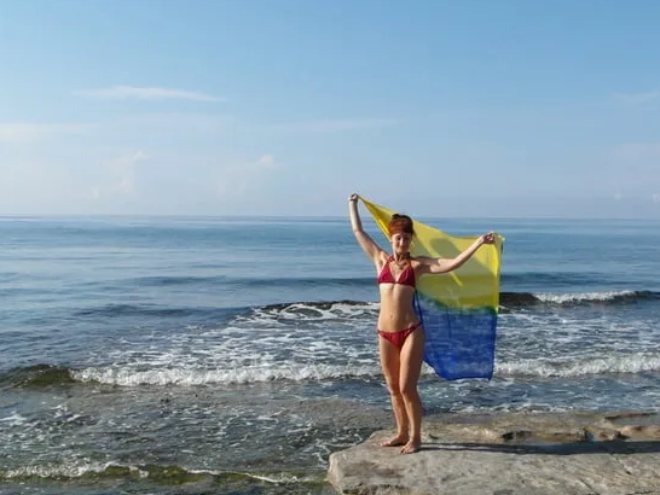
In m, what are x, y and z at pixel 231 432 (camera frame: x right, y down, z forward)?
(-1.38, 2.62, 10.11)

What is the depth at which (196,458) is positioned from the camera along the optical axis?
9.06 m

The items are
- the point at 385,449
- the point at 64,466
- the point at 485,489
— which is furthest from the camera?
the point at 64,466

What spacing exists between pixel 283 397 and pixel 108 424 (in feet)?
9.38

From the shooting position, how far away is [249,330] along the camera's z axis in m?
19.4

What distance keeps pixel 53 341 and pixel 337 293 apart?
11.9 meters

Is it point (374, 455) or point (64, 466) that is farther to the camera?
point (64, 466)

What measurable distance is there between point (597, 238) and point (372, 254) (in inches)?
2444

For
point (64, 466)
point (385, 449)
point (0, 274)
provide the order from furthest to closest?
point (0, 274) → point (64, 466) → point (385, 449)

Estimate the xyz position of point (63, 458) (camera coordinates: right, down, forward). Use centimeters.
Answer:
(-329, 264, 908)

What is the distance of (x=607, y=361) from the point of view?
14192 millimetres

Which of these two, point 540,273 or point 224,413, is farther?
point 540,273

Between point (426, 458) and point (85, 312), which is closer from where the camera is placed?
point (426, 458)

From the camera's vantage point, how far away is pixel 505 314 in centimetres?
2187

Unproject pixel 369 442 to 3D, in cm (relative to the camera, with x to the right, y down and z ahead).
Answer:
(43, 213, 769)

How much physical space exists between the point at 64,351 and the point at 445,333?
35.9ft

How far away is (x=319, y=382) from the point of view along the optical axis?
13.3 meters

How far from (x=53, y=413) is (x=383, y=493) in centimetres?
687

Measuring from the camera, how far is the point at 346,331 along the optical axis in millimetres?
19003

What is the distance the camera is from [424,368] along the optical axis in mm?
13791

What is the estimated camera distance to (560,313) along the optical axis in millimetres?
22327

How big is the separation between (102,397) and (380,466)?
7.05 m

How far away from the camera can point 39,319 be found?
20.5 metres
